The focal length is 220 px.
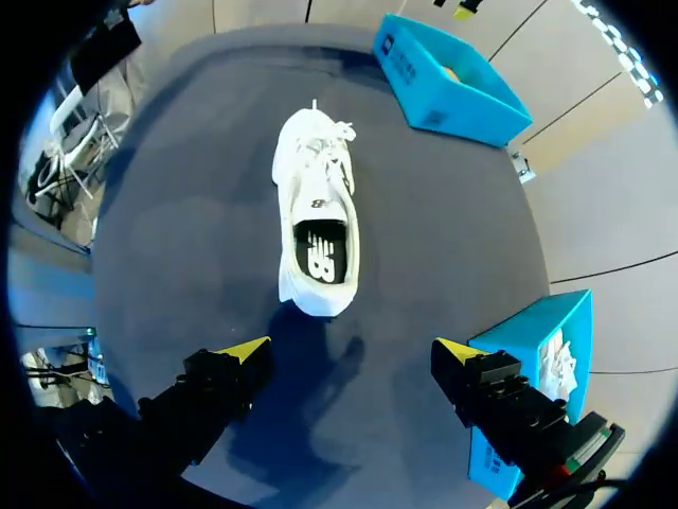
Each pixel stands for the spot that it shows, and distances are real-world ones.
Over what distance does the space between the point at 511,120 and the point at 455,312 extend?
438mm

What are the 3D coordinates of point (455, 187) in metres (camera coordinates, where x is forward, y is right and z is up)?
(0.373, 0.190, 0.138)

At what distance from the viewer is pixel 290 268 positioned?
0.601 feet

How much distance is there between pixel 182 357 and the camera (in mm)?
215

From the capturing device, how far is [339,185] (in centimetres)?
21.8

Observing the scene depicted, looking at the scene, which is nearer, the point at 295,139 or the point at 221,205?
the point at 295,139

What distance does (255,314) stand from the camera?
255 millimetres

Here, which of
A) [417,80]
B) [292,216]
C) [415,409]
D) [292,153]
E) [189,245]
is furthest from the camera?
[417,80]

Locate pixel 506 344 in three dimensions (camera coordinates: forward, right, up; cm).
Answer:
(24.2, 21.4, -11.6)

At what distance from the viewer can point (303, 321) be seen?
26.8 centimetres

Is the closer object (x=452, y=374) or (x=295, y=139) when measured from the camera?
(x=452, y=374)

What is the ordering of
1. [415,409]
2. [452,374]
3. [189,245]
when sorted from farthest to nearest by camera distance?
1. [415,409]
2. [189,245]
3. [452,374]

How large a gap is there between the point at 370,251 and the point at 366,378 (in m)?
0.175

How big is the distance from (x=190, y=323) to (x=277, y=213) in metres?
0.194

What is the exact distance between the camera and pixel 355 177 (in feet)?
1.062

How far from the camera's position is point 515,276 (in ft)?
1.233

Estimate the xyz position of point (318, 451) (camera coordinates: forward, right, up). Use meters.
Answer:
(0.232, -0.052, -0.275)

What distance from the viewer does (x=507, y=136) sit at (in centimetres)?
39.4

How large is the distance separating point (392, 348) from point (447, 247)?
0.595ft

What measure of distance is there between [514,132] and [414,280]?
463 mm

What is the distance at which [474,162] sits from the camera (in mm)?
405

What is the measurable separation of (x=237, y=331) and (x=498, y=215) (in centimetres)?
50.9

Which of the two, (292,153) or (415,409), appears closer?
(292,153)
